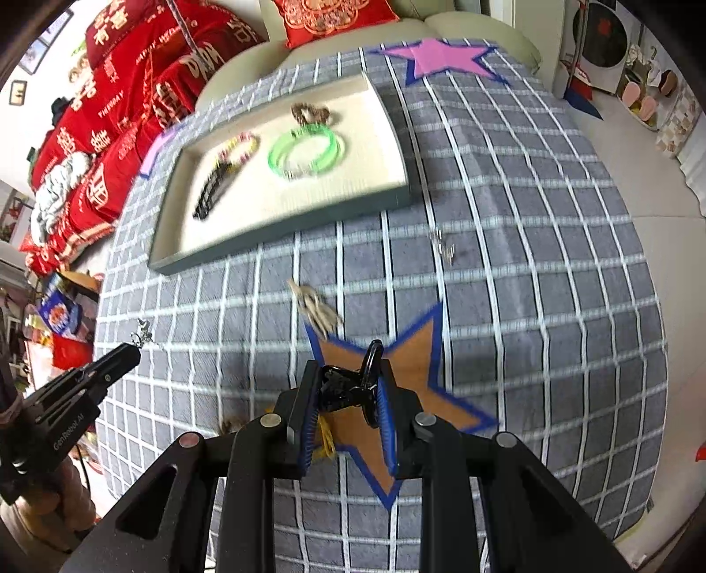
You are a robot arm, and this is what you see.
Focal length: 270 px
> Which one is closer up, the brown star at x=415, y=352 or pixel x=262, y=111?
brown star at x=415, y=352
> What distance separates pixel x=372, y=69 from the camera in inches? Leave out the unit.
11.5
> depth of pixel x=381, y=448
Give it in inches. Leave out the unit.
6.9
